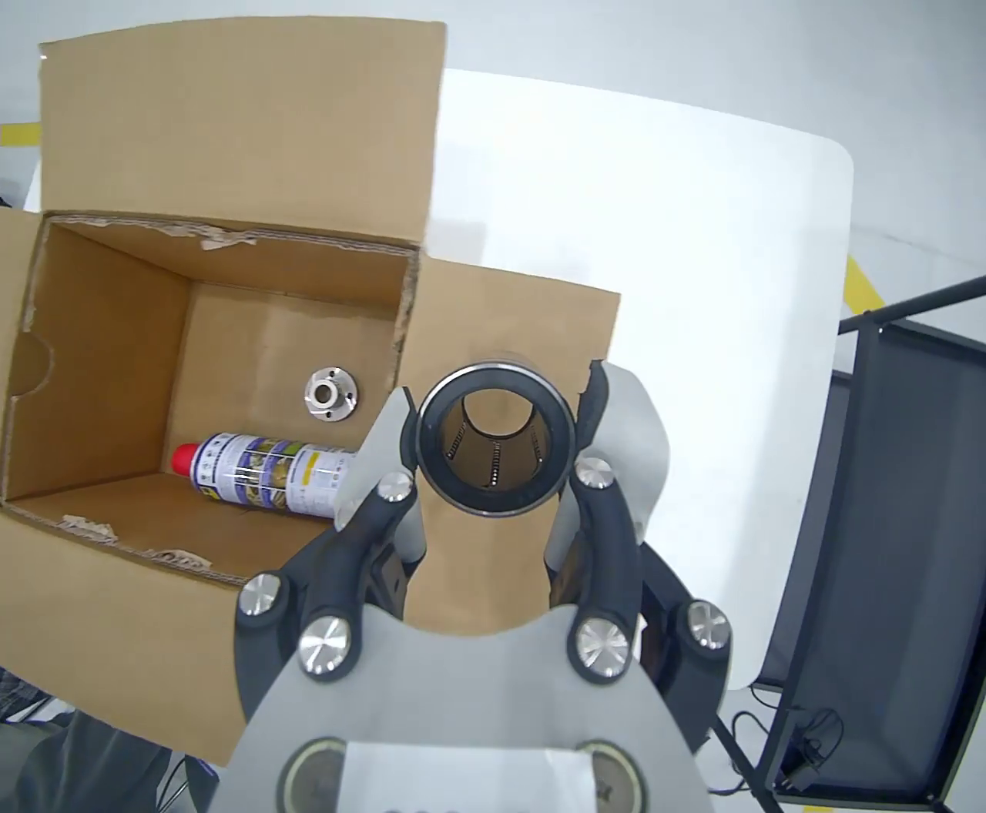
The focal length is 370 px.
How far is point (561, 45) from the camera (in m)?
1.064
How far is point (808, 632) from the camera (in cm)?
53.3
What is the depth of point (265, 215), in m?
0.224
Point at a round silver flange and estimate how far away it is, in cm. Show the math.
Pixel: (330, 390)
Edges: (331, 366), (331, 421)
Size in the image = 421 - 366 = 55 px
True size ≈ 5.6 cm
Depth = focal length × true size / size in the image = 370 × 5.6 / 55 = 37.7 cm
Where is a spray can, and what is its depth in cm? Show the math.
Pixel: (244, 470)
Edges: (255, 506), (266, 437)
Size in the image = √((266 - 255)² + (506 - 437)²) = 70 px
True size ≈ 6.2 cm
Depth = focal length × true size / size in the image = 370 × 6.2 / 70 = 32.8 cm
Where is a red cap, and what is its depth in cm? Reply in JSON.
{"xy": [182, 456], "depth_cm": 33.8}
